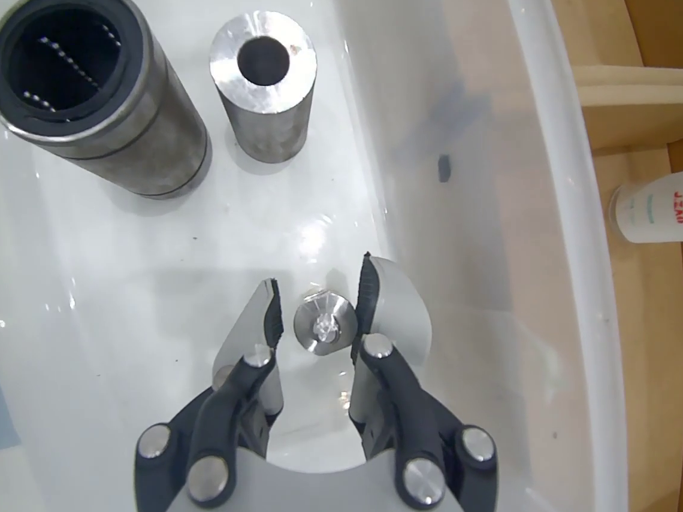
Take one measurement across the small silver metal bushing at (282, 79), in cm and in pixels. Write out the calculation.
True size ~ 3.6 cm
Opposite edges: (223, 103), (316, 66)
Size in the image = sqrt((316 - 223)**2 + (103 - 66)**2) = 100 px
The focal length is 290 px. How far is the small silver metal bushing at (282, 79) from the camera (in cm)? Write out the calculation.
Depth = focal length * true size / size in the image = 290 * 3.6 / 100 = 10.4 cm
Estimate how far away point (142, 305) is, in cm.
14.6
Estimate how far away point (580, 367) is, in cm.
7.2
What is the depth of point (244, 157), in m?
0.15
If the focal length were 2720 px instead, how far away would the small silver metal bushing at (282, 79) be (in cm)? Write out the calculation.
Depth = focal length * true size / size in the image = 2720 * 3.6 / 100 = 97.9 cm
